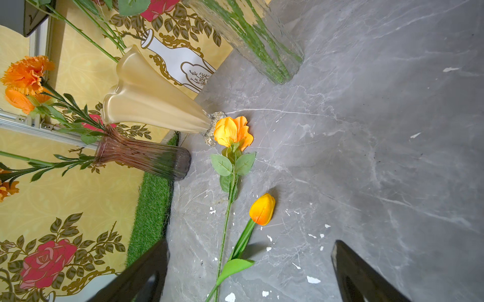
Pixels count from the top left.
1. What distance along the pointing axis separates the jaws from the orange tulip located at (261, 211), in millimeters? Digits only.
123
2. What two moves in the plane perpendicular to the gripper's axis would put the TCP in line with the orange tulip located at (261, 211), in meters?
right 0.019 and down 0.096
